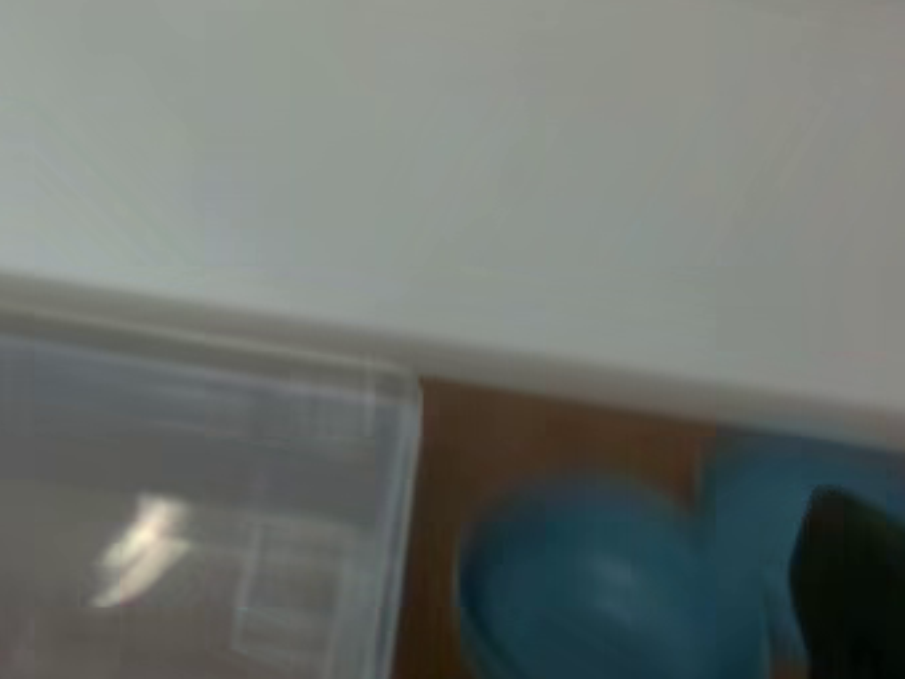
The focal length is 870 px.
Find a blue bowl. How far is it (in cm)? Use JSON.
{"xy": [597, 624], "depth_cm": 51.5}
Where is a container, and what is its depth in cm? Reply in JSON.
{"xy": [182, 464], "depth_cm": 54.6}
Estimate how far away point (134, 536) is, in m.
0.54
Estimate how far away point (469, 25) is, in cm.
58.6
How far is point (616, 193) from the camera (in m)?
0.63
